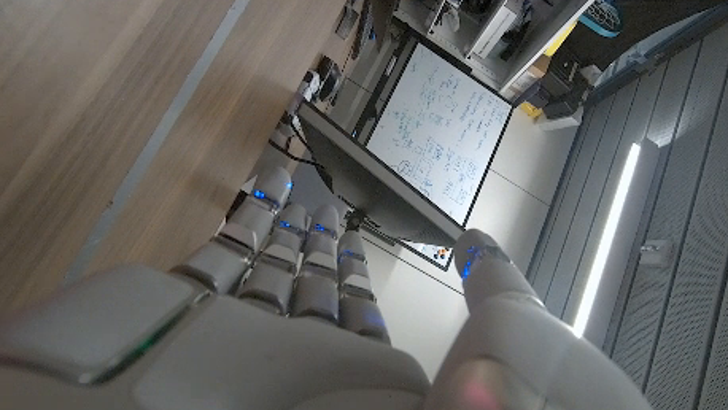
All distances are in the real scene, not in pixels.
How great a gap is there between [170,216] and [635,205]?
81.61 inches

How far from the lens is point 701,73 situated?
1762mm

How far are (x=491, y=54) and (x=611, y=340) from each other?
1.676m

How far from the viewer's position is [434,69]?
215.5cm

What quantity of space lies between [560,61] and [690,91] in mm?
688

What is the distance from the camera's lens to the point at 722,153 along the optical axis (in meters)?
1.450

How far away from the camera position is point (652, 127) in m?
1.922

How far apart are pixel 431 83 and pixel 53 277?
2.120 m

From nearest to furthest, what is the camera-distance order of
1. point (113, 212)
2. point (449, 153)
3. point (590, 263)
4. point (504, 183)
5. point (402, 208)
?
point (113, 212) → point (402, 208) → point (590, 263) → point (449, 153) → point (504, 183)

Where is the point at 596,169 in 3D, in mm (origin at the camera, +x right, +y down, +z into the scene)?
(1523, -212, 2213)

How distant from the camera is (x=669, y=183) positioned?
1.638m

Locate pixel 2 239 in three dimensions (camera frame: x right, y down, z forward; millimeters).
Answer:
(-187, 17, 196)

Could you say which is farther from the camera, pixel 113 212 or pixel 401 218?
pixel 401 218

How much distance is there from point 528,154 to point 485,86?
0.615 m

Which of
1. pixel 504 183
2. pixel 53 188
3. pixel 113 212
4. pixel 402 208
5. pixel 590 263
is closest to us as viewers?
pixel 53 188

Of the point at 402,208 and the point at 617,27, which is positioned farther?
the point at 617,27

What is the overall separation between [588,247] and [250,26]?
215.8cm

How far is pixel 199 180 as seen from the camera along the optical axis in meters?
0.389

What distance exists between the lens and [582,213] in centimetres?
211.9

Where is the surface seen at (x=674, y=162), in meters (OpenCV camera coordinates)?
(1.553, -0.193, 1.669)

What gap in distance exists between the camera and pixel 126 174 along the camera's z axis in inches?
10.57

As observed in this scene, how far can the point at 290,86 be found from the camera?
53.5 centimetres

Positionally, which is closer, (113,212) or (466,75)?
(113,212)
